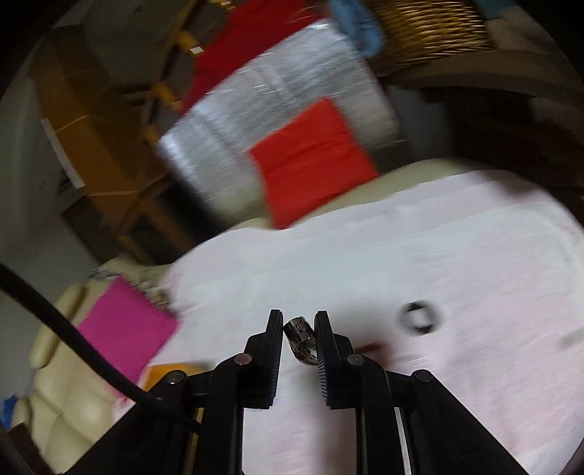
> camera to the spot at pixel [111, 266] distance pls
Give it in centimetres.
94.0 cm.
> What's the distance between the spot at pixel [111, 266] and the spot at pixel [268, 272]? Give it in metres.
1.040 m.
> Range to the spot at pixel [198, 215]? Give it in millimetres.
1098 mm.
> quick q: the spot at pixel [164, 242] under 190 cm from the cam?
Yes.
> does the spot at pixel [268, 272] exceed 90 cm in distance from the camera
No.
